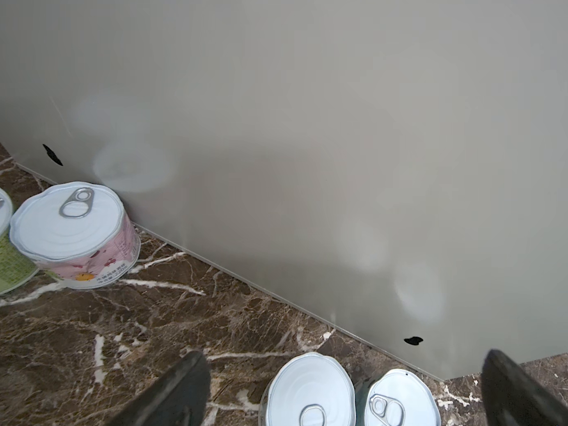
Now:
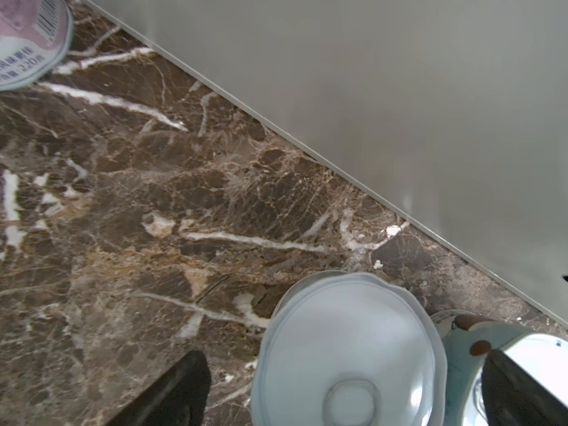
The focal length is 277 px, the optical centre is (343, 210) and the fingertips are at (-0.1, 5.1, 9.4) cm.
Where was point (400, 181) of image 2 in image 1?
[325, 306]
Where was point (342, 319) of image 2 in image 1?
[304, 377]
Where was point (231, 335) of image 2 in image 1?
[235, 419]
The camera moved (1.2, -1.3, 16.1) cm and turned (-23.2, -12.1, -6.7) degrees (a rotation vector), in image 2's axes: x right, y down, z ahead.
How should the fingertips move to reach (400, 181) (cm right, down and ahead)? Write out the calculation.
Same point in image 1: (325, 306)
Lens distortion: small
Corrected for the turn = (325, 306) rotated by (23.2, 12.1, 6.7) degrees = (380, 191)
Shift in x = 380 - 400 = -20 px
Pixels from centre = 380 - 343 = 37 px
Depth = (focal length * move right - pixels from centre * move ahead) / shift = (277 * 1.2 - 37 * 16.1) / (-20) = (332.4 - 595.7) / (-20) = -263.3 / (-20) = 13.2 cm
Right of the camera = (x - centre x) * depth / focal length = (400 - 343) * 13.2 / 277 = 2.7 cm
Down from the camera = (y - centre y) * depth / focal length = (181 - 210) * 13.2 / 277 = -1.4 cm
From the fingertips = (right, down, depth) - fingertips = (2.7, -1.4, 13.2) - (-0.1, 5.1, 9.4) = (2.8, -6.5, 3.8) cm
Would the fingertips close on that exact spot? no
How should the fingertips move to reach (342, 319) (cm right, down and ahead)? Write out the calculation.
Same point in image 1: (304, 377)
Lens distortion: small, but non-square pixels can throw off triangulation
Estimated depth ~ 10.8 cm
Right of the camera ~ 0.0 cm
Down from the camera ~ 4.0 cm
From the fingertips = (right, down, depth) - fingertips = (0.0, 4.0, 10.8) - (-0.1, 5.1, 9.4) = (0.1, -1.1, 1.4) cm
Would the fingertips close on that exact spot? no
